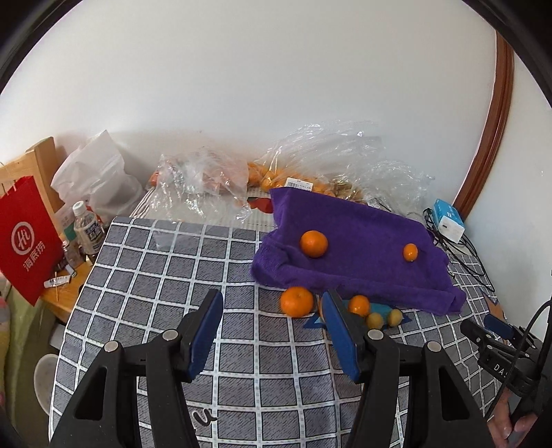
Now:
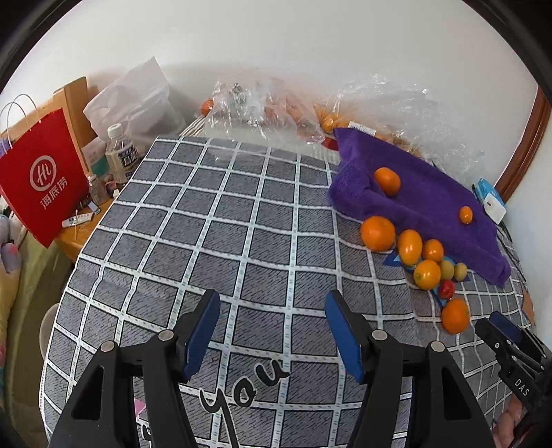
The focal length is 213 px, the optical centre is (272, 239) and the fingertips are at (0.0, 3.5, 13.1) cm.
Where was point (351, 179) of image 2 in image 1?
[267, 258]
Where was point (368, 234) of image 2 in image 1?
[285, 305]
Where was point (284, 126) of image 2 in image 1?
[220, 197]
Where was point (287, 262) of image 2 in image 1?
[215, 336]
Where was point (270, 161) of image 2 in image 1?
[205, 240]
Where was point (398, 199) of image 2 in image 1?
[327, 257]
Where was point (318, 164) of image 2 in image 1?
[249, 235]
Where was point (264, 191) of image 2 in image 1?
[198, 272]
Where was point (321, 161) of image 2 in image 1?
[252, 231]
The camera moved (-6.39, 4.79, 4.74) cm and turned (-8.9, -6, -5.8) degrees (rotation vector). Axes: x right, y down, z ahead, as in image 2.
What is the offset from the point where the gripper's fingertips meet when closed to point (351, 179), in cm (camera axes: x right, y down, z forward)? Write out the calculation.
Match in image 1: (267, 258)
Lens distortion: too large to triangulate
Estimated depth ≈ 20.8 cm
Right of the camera ≈ 8.4 cm
Down from the camera ≈ -6.3 cm
Offset = (right, down, depth) - fingertips = (8.4, -6.3, 20.8) - (0.0, 3.5, 13.1) = (8.4, -9.8, 7.7) cm
Between the fingers? no
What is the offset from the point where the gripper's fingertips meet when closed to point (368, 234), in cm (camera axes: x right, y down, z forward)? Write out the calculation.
Match in image 1: (285, 305)
Lens distortion: too large to triangulate
Estimated depth ≈ 20.2 cm
Right of the camera ≈ 9.8 cm
Down from the camera ≈ -0.5 cm
Offset = (right, down, depth) - fingertips = (9.8, -0.5, 20.2) - (0.0, 3.5, 13.1) = (9.8, -4.0, 7.1) cm
Between the fingers? no
